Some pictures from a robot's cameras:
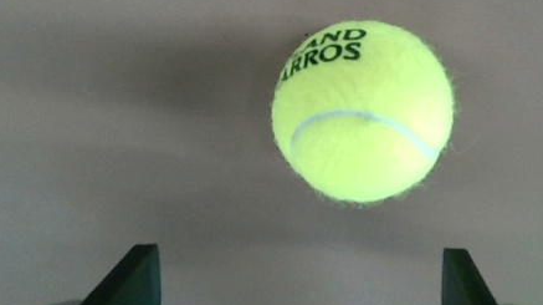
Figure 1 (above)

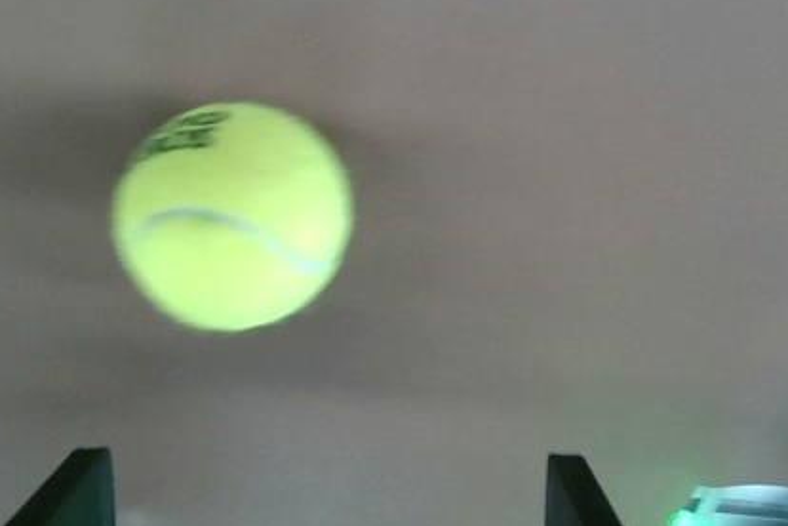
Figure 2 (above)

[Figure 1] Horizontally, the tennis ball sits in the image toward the right.
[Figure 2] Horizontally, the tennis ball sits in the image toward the left.
